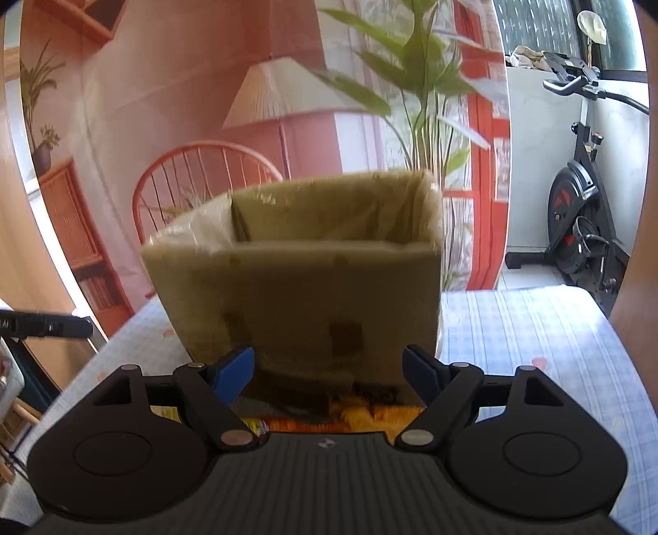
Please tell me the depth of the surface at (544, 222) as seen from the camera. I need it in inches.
About 55.0 inches from the camera.
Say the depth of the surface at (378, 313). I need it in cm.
Around 23.6 centimeters.
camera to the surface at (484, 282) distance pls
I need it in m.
0.734 meters, roughly.
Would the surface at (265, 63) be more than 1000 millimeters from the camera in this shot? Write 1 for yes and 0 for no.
0
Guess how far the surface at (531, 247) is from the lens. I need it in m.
1.476 meters or so.
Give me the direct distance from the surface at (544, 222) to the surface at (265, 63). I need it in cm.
Close to 162.6 centimeters.
